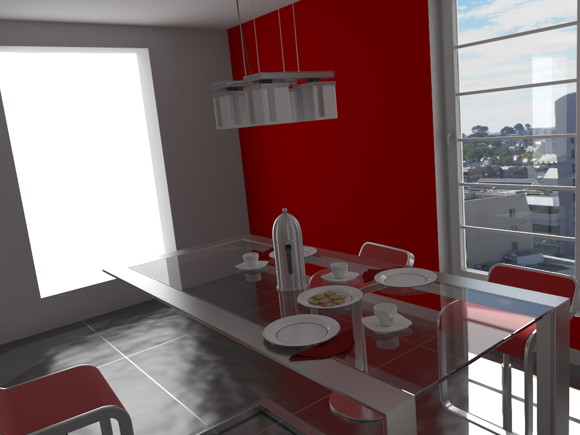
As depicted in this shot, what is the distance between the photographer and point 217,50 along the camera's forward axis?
519cm

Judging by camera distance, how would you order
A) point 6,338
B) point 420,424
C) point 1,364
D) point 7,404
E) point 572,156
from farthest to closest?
point 6,338 → point 1,364 → point 572,156 → point 420,424 → point 7,404

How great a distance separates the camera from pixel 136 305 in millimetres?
4844

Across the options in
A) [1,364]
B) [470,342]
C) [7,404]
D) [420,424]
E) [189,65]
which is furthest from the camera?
[189,65]

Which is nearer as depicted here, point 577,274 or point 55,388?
point 55,388

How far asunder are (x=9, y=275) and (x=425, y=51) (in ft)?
12.2

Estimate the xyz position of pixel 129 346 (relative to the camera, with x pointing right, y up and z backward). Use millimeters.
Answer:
(-1239, -1002, -3889)

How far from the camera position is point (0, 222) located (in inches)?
162

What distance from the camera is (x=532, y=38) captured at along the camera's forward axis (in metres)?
2.99

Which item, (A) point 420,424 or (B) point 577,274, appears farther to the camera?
(B) point 577,274

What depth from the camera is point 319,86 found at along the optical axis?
1.64 meters

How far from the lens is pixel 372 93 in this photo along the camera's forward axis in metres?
3.87

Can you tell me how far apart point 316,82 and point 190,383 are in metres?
2.31

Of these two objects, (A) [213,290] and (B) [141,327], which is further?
(B) [141,327]

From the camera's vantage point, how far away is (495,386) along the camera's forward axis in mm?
2855

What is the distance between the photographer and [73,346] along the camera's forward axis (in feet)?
13.1

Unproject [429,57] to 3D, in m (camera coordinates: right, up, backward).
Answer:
(0.95, 1.09, -3.42)

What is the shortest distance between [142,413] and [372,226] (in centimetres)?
222

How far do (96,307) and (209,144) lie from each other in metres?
1.95

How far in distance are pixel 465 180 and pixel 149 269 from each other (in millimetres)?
2313

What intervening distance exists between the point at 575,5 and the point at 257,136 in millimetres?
3073

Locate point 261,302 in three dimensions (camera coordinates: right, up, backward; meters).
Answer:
(-0.09, -0.28, -1.67)

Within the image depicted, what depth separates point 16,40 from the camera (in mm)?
4066
